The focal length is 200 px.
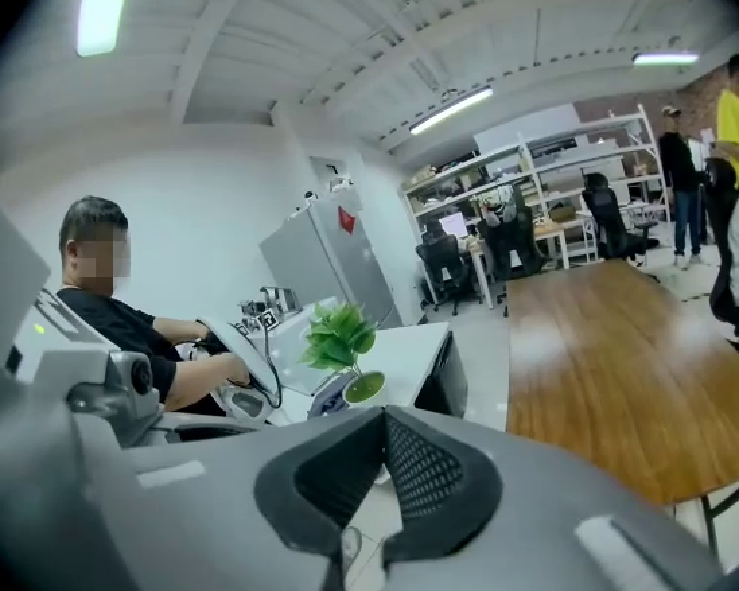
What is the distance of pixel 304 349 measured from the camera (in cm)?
65.1

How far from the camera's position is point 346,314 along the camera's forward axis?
39.9cm

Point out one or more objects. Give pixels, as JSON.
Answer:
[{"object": "plant", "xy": [343, 339]}]

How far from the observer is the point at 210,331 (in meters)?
0.597

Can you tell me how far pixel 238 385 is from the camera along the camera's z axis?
59.6 cm

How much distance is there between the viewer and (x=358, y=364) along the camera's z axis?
28.53 inches

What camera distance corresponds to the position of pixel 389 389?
0.519 m

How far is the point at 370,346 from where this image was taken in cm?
41.1
